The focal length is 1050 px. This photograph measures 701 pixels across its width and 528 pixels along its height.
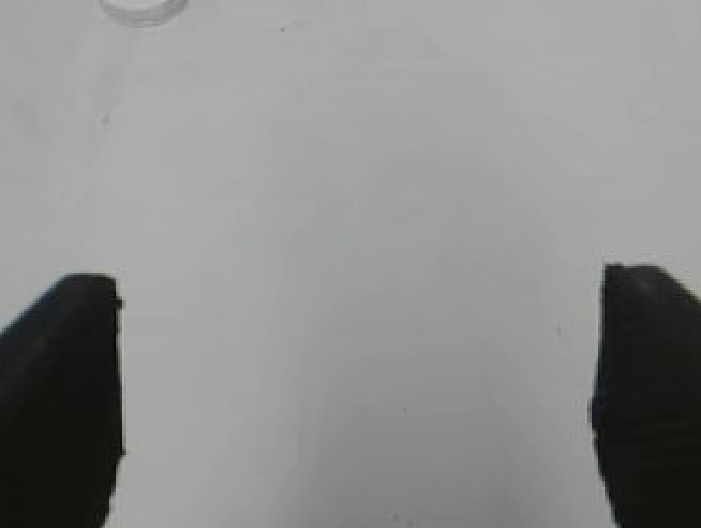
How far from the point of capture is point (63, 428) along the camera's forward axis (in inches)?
4.05

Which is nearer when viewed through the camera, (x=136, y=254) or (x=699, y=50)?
(x=136, y=254)

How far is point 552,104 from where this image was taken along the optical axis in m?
0.432

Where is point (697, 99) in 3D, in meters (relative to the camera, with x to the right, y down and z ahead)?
(0.145, -0.068, 0.434)

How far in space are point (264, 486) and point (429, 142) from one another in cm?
15.0

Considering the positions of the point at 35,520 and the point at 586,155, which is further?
the point at 586,155

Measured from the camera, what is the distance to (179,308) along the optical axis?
0.385 m

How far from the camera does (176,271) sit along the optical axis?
1.287 feet

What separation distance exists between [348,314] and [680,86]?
0.578 feet

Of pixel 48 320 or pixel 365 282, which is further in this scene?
pixel 365 282

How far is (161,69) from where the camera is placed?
1.440ft

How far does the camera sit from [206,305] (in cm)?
38.6

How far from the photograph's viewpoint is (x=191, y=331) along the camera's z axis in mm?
381

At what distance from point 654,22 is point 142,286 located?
0.814ft

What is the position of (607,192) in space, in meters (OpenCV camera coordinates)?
(0.101, -0.028, 0.411)

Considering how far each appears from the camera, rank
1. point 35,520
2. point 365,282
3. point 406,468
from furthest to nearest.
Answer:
point 365,282 → point 406,468 → point 35,520

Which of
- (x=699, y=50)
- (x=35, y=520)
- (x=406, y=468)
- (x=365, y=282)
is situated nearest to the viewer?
(x=35, y=520)

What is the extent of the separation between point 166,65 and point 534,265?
0.175m

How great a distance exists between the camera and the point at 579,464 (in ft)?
1.179

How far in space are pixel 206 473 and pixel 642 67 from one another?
24.4cm

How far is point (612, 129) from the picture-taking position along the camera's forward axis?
42.6cm

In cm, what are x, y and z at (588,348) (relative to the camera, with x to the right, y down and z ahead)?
(8.4, 3.0, 37.9)

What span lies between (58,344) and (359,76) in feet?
1.146
